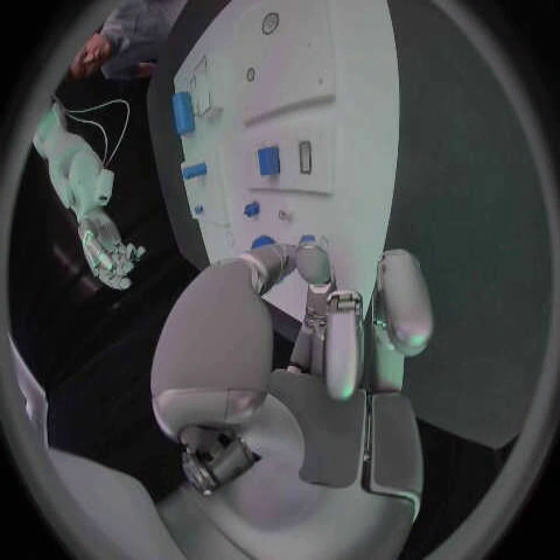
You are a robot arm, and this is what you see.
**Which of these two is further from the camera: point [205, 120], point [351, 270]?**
point [205, 120]

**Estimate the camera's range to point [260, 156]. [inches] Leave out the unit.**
5.2

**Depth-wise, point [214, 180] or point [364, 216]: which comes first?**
point [364, 216]

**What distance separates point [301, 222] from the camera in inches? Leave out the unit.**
6.5

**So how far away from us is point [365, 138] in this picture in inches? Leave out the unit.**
3.7

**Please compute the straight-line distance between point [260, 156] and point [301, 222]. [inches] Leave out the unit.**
2.7

